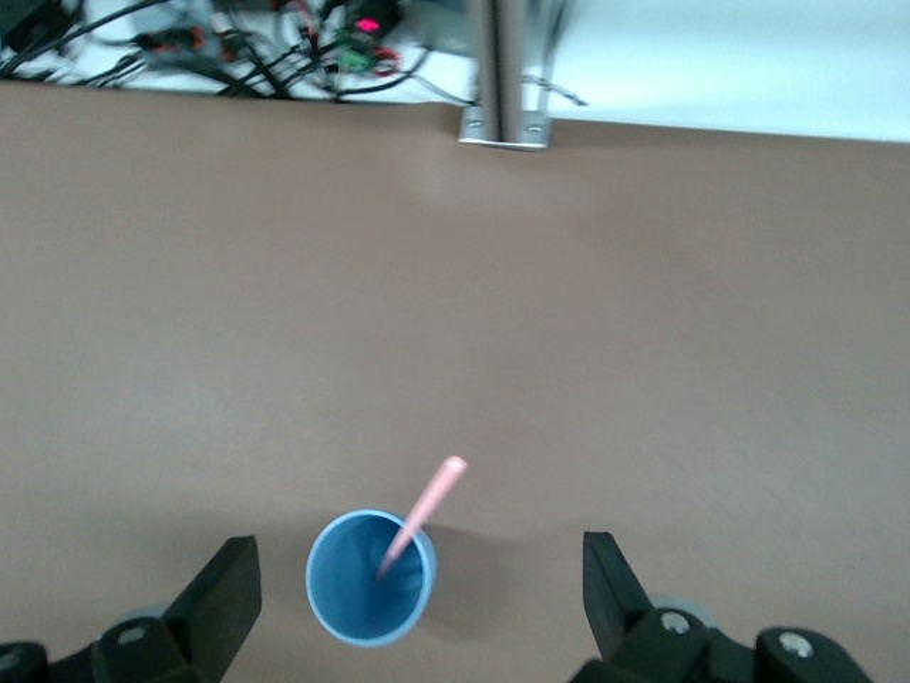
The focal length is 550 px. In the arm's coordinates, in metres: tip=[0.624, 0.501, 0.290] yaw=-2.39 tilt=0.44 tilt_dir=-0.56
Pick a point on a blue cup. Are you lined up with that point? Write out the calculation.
Blue cup: pixel (367, 612)
Where the gripper would land: (486, 526)
Offset right in the image ≈ -0.080 m
Offset up in the image ≈ -0.055 m
Image right, in the arm's axes = (cos(yaw), sin(yaw)) = (cos(-2.39), sin(-2.39)) = (-0.731, -0.683)
Image up, in the arm's axes = (-sin(yaw), cos(yaw)) = (0.683, -0.731)
Move = offset right × image right + offset up × image up = -0.080 × (-0.731, -0.683) + (-0.055) × (0.683, -0.731) = (0.021, 0.095) m
Target = tip + move = (0.624, 0.501) + (0.021, 0.095) = (0.645, 0.596) m
Distance to move = √(0.021² + 0.095²) = 0.097 m
Lined up (within 0.02 m)? 0.097 ≥ 0.02, so no
